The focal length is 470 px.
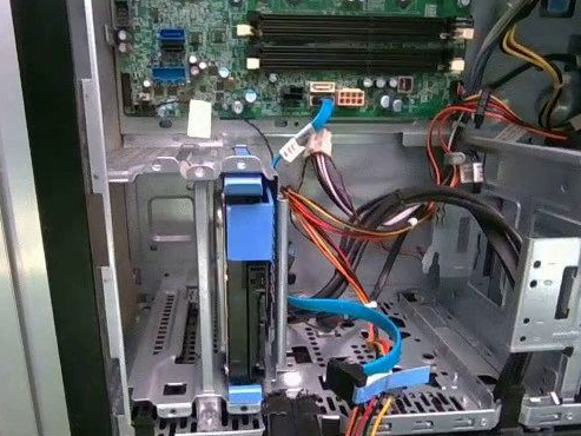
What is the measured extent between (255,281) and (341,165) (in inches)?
6.73

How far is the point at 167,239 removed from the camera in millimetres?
365

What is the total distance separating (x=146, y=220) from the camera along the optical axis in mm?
358

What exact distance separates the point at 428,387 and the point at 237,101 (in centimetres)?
22.5

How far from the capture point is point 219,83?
32.8cm

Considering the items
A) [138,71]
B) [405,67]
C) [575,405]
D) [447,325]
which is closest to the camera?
[575,405]

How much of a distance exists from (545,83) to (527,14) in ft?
0.216

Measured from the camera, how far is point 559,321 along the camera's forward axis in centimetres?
24.3

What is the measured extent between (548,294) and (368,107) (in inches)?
7.01

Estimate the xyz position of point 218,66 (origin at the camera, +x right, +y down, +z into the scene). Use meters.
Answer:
(-0.050, -0.105, 0.325)

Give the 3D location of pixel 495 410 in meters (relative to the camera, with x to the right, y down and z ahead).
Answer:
(0.107, 0.100, 0.244)

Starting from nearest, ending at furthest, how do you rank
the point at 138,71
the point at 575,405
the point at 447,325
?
1. the point at 575,405
2. the point at 138,71
3. the point at 447,325

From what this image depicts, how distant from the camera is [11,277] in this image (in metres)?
0.359

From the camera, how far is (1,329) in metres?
0.367

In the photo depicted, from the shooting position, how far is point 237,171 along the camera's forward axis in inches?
7.99

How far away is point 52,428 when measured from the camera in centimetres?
39.7

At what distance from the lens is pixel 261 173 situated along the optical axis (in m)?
0.207

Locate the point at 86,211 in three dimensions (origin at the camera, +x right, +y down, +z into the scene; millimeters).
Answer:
(-83, -3, 184)

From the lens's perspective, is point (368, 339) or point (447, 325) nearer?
point (368, 339)

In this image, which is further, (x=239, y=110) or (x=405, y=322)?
(x=405, y=322)

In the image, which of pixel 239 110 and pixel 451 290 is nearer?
pixel 239 110

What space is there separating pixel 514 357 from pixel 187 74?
10.68 inches

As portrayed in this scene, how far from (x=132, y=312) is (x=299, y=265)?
0.138 m
